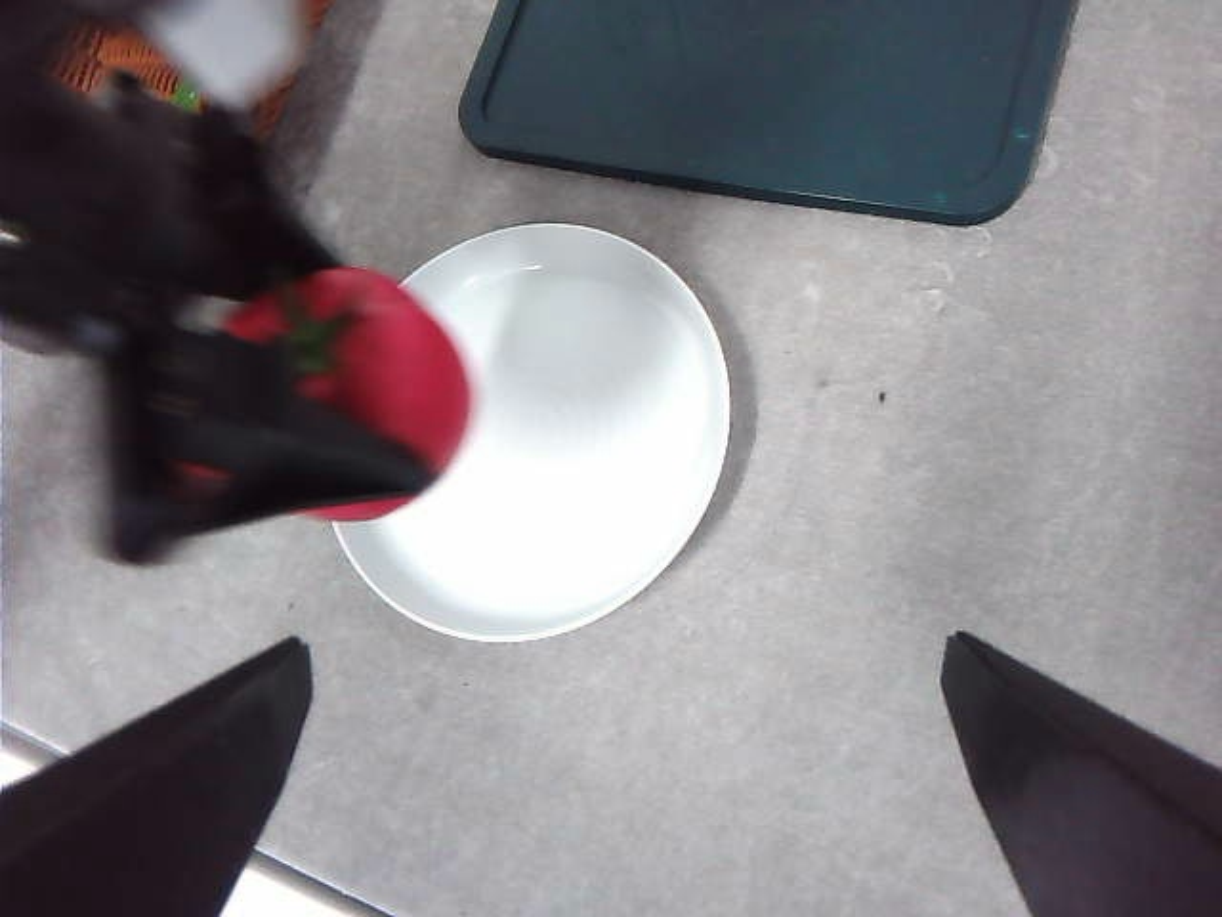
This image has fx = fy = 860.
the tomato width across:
42 mm.
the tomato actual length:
65 mm.
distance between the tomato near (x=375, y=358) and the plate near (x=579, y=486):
138 mm.
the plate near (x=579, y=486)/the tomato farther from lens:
The plate.
